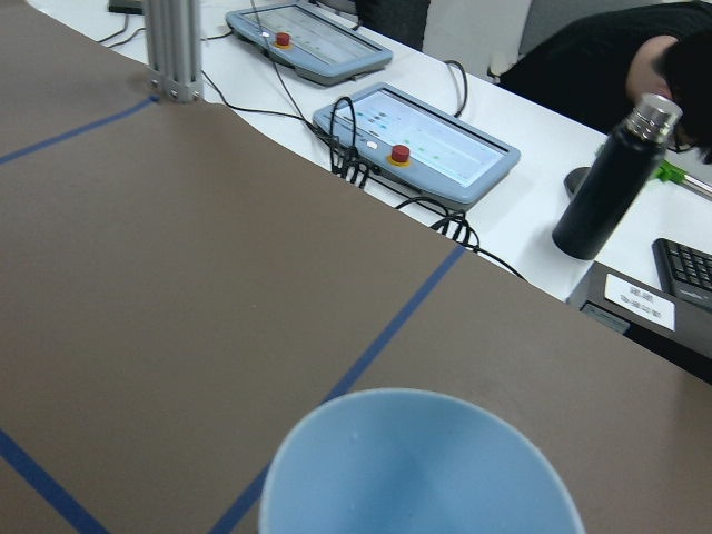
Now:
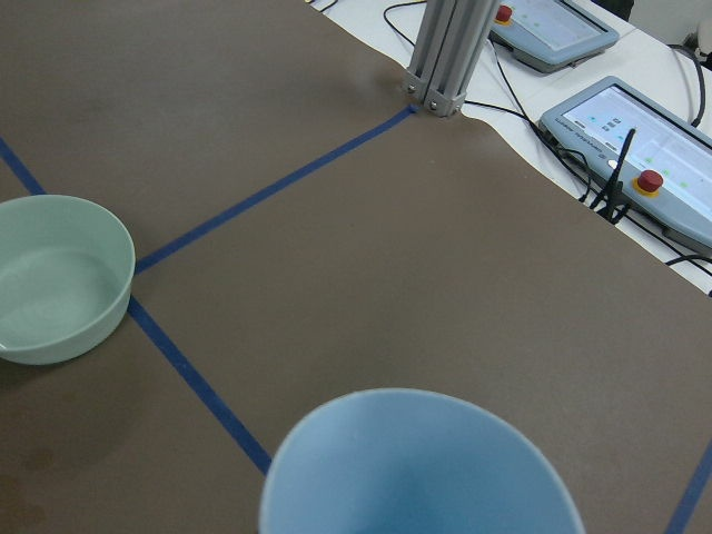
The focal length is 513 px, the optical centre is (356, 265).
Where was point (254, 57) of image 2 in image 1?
[3, 67]
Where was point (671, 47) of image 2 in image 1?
[446, 63]
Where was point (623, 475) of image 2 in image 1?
[301, 351]
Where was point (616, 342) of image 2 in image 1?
[317, 256]
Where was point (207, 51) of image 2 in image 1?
out of view
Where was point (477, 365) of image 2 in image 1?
[175, 282]
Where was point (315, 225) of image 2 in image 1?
[32, 188]
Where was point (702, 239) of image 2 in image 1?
[446, 195]
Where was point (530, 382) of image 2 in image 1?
[225, 290]
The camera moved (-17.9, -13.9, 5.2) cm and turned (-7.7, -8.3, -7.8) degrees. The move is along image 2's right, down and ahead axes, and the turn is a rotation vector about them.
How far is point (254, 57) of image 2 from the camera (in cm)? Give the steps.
Match in image 1: (3, 67)
Lens distortion: small
Corrected for the turn = (3, 67) rotated by (7.7, 8.3, 7.8) degrees = (117, -38)
Shift in x = 117 − 254 = -137 px
Pixels from centre = 117 − 356 = -239 px
Depth = (focal length × move right − pixels from centre × move ahead) / shift = (513 × (-17.9) − (-239) × 5.2) / (-137) = (-9182.7 − (-1242.8)) / (-137) = -7939.9 / (-137) = 58.0 cm
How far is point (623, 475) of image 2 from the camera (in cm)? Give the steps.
Match in image 1: (301, 351)
Lens distortion: small
Corrected for the turn = (301, 351) rotated by (7.7, 8.3, 7.8) degrees = (369, 278)
Shift in x = 369 − 623 = -254 px
Pixels from centre = 369 − 356 = 13 px
Depth = (focal length × move right − pixels from centre × move ahead) / shift = (513 × (-17.9) − 13 × 5.2) / (-254) = (-9182.7 − 67.6) / (-254) = -9250.3 / (-254) = 36.4 cm
